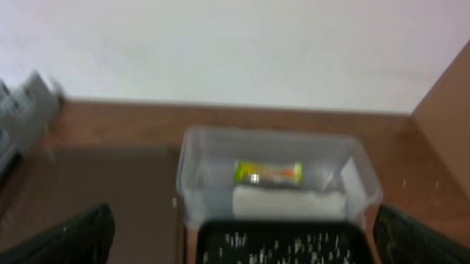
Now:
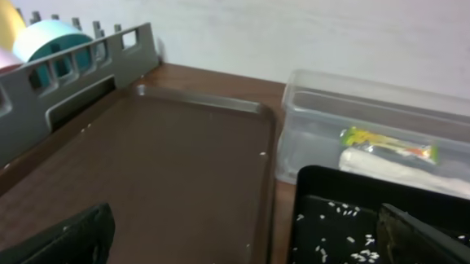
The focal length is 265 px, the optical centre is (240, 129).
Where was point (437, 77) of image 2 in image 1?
[310, 85]
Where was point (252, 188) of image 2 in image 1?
[169, 240]
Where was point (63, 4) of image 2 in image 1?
out of view
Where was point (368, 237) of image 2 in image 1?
[250, 256]
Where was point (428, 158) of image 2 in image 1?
[295, 178]
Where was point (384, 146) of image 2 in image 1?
[265, 174]
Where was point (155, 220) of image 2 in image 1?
out of view
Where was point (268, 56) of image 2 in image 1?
[168, 84]
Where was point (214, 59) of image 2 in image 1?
[117, 90]
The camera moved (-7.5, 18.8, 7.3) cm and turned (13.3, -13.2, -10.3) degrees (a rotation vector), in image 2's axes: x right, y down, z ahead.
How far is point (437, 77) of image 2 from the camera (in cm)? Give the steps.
Match in image 1: (310, 85)
Lens distortion: small
With the camera's turn undone = (310, 85) rotated by (-13.3, 13.2, 10.3) degrees = (382, 166)
Shift in y = 166 - 77 = 89 px
Pixels from centre = 166 - 129 = 37 px
Depth = (focal length * move down - pixels from centre * move ahead) / shift = (265 * 18.8 - 37 * 7.3) / 89 = (4982 - 270.1) / 89 = 4711.9 / 89 = 52.9 cm
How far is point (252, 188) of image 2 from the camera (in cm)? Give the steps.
Match in image 1: (169, 240)
Lens distortion: small
With the camera's turn undone = (169, 240) rotated by (-13.3, 13.2, 10.3) degrees = (201, 303)
Shift in y = 303 - 188 = 115 px
Pixels from centre = 303 - 129 = 174 px
Depth = (focal length * move down - pixels from centre * move ahead) / shift = (265 * 18.8 - 174 * 7.3) / 115 = (4982 - 1270.2) / 115 = 3711.8 / 115 = 32.3 cm
